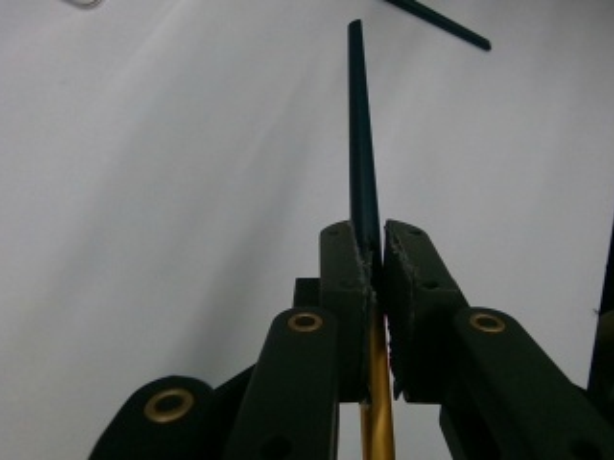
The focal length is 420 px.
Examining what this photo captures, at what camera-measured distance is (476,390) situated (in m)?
0.060

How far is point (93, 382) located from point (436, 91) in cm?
22.4

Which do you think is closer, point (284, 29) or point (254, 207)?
point (254, 207)

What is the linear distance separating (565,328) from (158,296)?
19.2 cm

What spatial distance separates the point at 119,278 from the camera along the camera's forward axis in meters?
0.193

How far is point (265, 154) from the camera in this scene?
8.54 inches

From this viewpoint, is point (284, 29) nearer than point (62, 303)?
No

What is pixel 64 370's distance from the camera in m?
0.180

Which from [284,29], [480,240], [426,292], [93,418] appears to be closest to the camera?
[426,292]

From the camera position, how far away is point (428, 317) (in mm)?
74

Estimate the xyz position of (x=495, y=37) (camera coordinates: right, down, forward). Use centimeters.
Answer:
(11.7, -12.0, 25.0)

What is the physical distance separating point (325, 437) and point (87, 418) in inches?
6.43

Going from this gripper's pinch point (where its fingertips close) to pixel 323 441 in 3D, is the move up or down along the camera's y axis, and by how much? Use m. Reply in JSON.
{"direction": "down", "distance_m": 0.017}

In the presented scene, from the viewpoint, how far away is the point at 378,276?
3.72 inches

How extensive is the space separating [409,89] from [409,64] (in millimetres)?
18

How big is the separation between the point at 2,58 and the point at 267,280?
0.186 metres

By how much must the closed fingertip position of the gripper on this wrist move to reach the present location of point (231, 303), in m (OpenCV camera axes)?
(-0.051, 0.026, 0.078)

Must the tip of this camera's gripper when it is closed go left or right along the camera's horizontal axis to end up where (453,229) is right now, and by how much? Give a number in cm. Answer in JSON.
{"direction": "right", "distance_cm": 5.7}

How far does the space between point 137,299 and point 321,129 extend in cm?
12.3

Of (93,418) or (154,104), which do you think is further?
(154,104)

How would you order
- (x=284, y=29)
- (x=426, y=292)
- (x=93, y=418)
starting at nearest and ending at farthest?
(x=426, y=292), (x=93, y=418), (x=284, y=29)

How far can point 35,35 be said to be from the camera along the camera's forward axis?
23.6 cm

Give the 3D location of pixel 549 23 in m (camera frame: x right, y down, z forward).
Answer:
(0.156, -0.133, 0.256)

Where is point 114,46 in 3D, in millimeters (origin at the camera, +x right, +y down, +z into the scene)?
(-106, -101, 235)

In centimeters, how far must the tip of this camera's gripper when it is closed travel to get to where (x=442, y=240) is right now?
10.5

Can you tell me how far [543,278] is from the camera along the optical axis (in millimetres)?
200

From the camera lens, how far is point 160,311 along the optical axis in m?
0.189
